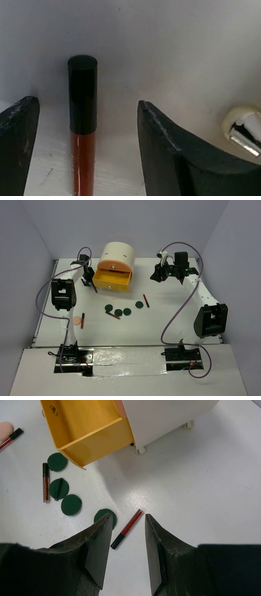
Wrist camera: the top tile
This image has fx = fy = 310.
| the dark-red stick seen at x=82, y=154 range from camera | 16 centimeters. |
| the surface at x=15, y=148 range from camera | 11 centimeters. |
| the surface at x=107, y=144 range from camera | 18 centimeters. |
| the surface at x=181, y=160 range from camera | 8 centimeters. |
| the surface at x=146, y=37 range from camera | 14 centimeters. |
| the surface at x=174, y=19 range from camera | 14 centimeters. |
